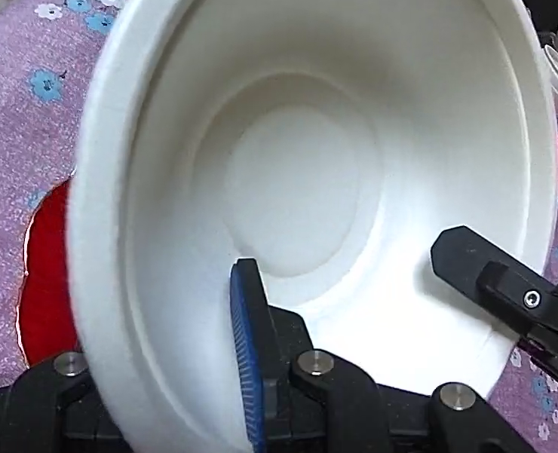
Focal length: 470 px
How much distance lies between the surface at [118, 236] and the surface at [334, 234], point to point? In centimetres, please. Approx. 9.4 cm.
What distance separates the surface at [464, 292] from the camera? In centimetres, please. Approx. 13.9 cm.
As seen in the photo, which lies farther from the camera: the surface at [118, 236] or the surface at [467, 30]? The surface at [467, 30].
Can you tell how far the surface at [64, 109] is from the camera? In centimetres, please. Approx. 25.0 cm.
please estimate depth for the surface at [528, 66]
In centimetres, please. Approx. 12.6 cm.
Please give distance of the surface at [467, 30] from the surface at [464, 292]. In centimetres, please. Approx. 8.2 cm.
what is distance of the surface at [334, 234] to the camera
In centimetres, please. Approx. 15.0 cm.
